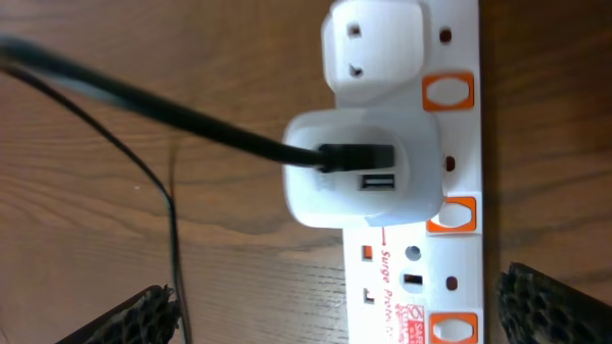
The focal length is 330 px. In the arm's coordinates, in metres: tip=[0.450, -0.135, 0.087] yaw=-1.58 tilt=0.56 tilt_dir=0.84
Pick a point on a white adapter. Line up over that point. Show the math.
White adapter: at (384, 197)
Where the gripper would land: (387, 246)
Gap right in the image ≈ 0.008 m
Gap up in the image ≈ 0.027 m
Image right, in the arm's axes = (cos(yaw), sin(yaw)) = (cos(-1.58), sin(-1.58)) = (-0.009, -1.000)
Image up, in the arm's axes = (-sin(yaw), cos(yaw)) = (1.000, -0.009)
Move = gap right · image right + gap up · image up = 0.008 · (-0.009, -1.000) + 0.027 · (1.000, -0.009) = (0.027, -0.008) m
New position = tip + move = (0.450, -0.135) + (0.027, -0.008) = (0.477, -0.143) m
Distance to move = √(0.027² + (-0.008)²) = 0.028 m
Lined up already (within 0.02 m)? 0.028 ≥ 0.02, so no
